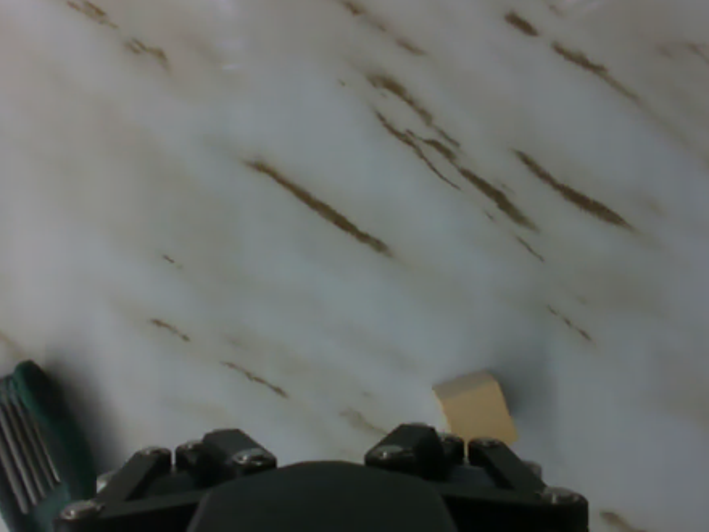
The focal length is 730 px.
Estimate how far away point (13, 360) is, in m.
0.380
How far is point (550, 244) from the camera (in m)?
0.381
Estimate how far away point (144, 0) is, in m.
0.378
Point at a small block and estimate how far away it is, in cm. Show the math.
Pixel: (469, 395)
Edge pixels: (448, 423), (505, 402)
Size in the image = sqrt((505 - 448)^2 + (423 - 402)^2) = 61 px
Physical size ≈ 3.0 cm
Distance from the camera = focal length * physical size / size in the image = 730 * 3.0 / 61 = 35.9 cm
